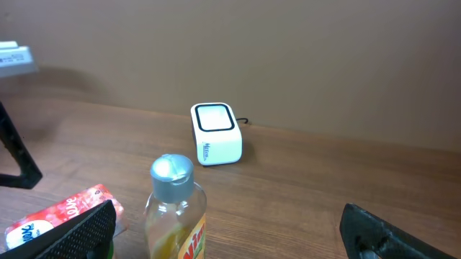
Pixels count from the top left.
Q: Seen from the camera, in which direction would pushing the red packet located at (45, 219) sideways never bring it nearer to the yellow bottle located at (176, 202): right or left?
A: left
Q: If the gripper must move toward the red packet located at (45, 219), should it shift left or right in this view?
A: left
